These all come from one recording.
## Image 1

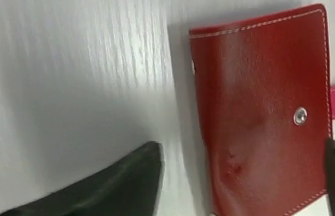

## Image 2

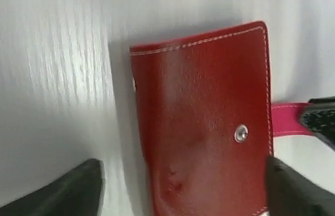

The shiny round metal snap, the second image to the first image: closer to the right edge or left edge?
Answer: right edge
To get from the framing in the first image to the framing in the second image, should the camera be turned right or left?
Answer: right
